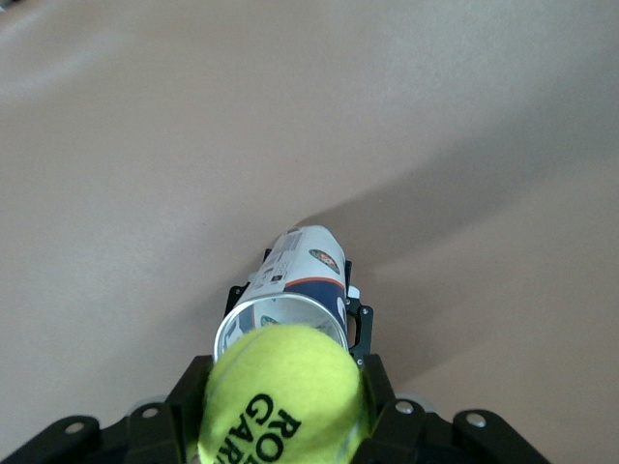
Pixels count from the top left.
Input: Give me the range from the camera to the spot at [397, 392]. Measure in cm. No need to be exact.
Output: 44 centimeters.
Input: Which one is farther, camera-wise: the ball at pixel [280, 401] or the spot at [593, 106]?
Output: The spot at [593, 106].
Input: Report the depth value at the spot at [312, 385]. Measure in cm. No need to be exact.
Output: 13 centimeters.
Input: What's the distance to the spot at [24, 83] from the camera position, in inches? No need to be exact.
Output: 15 inches.
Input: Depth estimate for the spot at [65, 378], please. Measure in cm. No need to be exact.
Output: 46 centimeters.
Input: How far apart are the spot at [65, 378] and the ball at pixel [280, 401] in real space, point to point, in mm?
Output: 468 millimeters.
